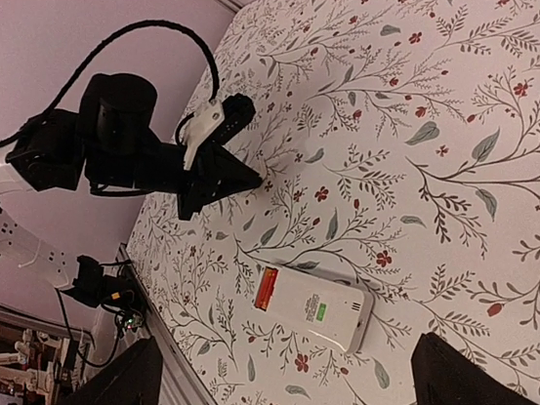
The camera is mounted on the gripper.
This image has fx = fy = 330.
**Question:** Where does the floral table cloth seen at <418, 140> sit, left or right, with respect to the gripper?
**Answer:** right

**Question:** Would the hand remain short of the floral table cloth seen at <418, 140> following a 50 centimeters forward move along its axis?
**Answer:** No.

